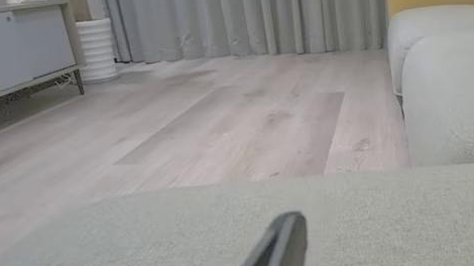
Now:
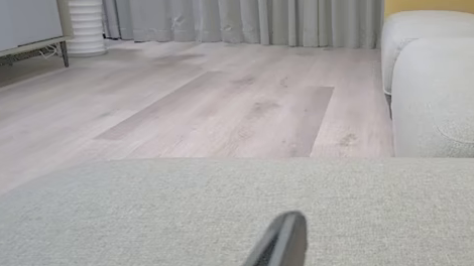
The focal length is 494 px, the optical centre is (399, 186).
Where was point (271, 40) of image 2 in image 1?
[279, 50]
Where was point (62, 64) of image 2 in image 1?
[77, 92]
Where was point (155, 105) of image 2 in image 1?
[170, 125]
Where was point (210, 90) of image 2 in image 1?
[222, 105]
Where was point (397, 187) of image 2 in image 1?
[415, 204]
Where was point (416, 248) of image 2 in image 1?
out of view
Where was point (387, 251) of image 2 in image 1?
out of view
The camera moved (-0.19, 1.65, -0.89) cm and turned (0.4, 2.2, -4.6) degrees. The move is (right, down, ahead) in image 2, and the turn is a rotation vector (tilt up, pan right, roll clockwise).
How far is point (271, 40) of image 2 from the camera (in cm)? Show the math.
Match in image 1: (279, 50)
Lens distortion: small
Corrected for the turn = (279, 50) rotated by (-0.4, -2.2, 4.6) degrees = (270, 42)
Disparity in y = 42 - 40 = 2 px, too small to triangulate
Depth by eye: about 366.6 cm
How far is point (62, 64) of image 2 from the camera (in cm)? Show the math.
Match in image 1: (77, 92)
Lens distortion: too large to triangulate
Depth by eye: about 267.3 cm
